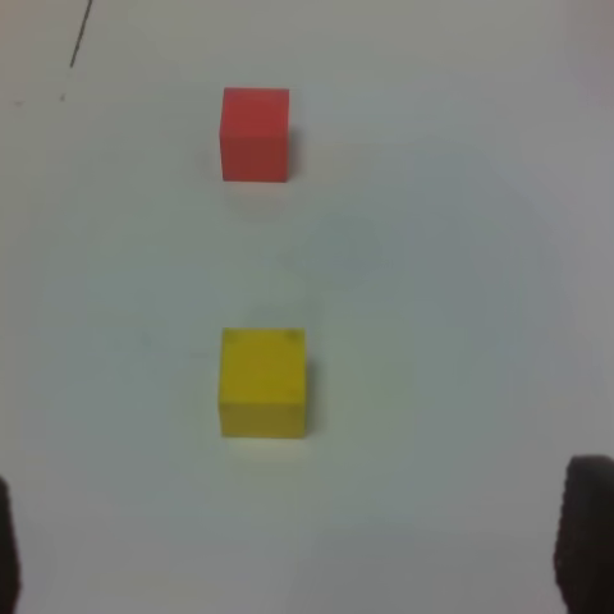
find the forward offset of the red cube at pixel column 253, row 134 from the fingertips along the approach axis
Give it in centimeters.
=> 35.1 centimeters.
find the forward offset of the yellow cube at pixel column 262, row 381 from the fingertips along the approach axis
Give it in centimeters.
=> 21.3 centimeters.
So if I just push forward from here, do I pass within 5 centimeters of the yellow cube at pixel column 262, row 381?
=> No.
